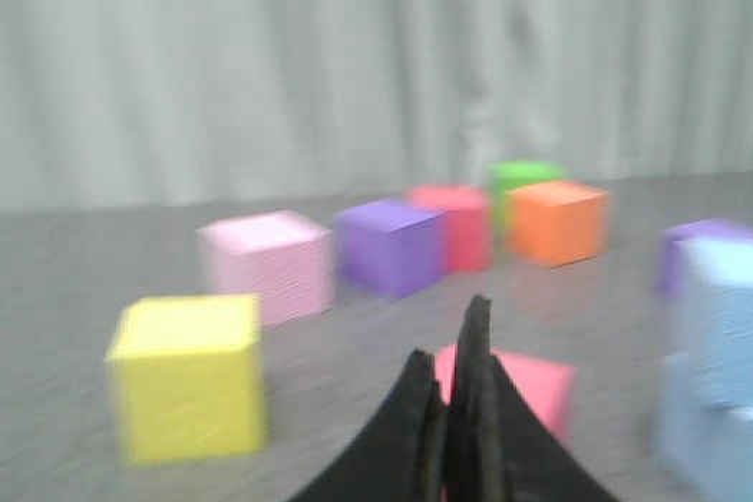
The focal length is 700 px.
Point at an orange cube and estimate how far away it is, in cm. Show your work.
Pixel: (560, 214)
Edges: (511, 223), (605, 223)
Size in pixels = 605 - 511 = 94 px
Physical size ~ 8.8 cm
Distance from the camera = focal length * physical size / size in pixels = 700 * 8.8 / 94 = 65.5 cm
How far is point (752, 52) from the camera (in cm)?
101.3
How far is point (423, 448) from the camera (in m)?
0.094
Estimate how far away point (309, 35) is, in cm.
74.6
